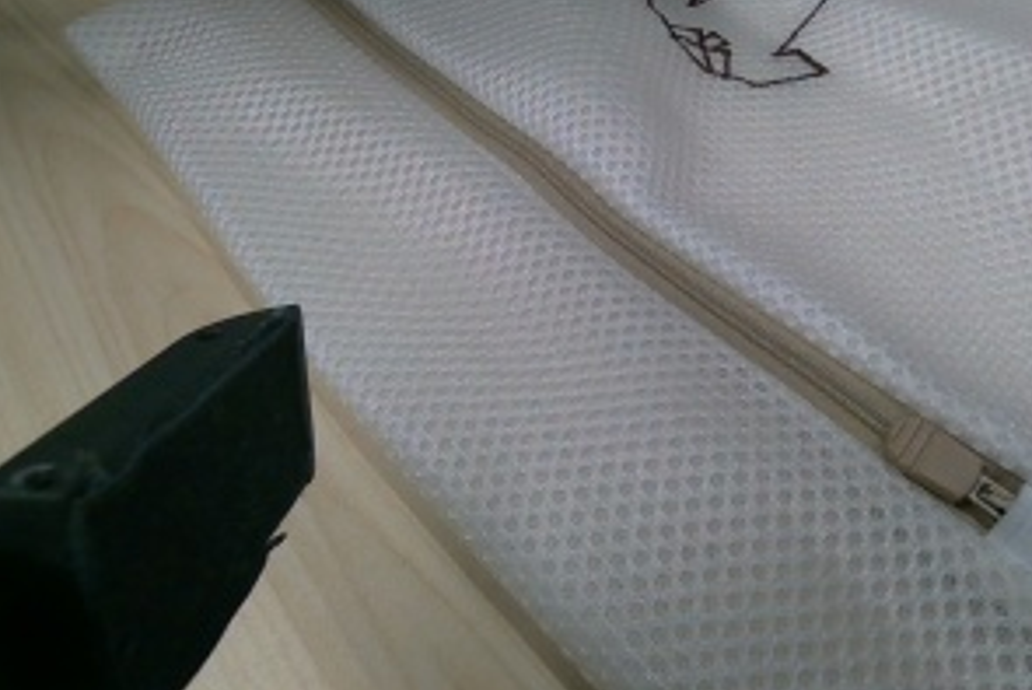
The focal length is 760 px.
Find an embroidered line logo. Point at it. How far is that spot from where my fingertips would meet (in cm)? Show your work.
Where the fingertips would meet: pixel (660, 317), depth ≈ 11.2 cm
Embroidered line logo: pixel (732, 26), depth ≈ 23.5 cm
Ahead = object depth - fingertip depth = 23.5 - 11.2 = 12.3 cm
Right of the fingertips ≈ 3.2 cm
Down from the fingertips ≈ -8.3 cm
Straight-line distance = sqrt(ahead^2 + right^2 + down^2) = sqrt(12.3^2 + 3.2^2 + (-8.3)^2) = 15.2 cm
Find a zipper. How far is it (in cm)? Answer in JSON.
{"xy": [925, 450], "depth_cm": 14.7}
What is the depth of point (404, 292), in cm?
17.8
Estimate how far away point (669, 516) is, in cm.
14.4
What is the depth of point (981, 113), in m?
0.204
